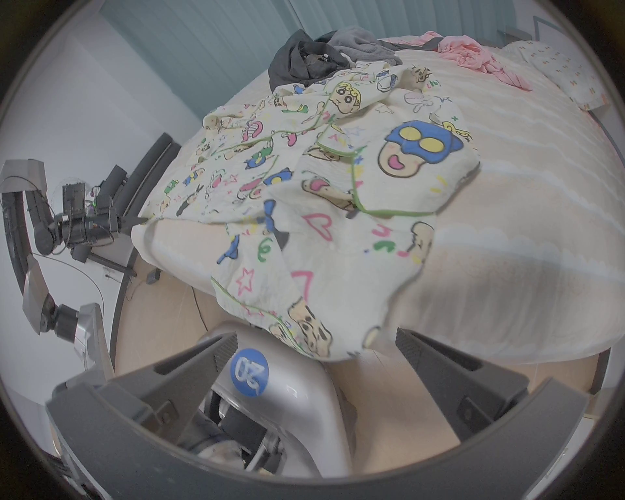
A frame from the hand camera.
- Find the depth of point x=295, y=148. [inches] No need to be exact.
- Maybe 7 inches.
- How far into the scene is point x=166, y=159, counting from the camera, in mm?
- Point x=166, y=159 sits about 1411 millimetres away.
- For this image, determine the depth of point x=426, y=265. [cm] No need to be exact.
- Estimated at 10 centimetres.
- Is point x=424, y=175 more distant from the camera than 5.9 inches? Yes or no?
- no
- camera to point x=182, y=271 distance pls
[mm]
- Looks like 235 millimetres.
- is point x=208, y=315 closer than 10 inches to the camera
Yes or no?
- no
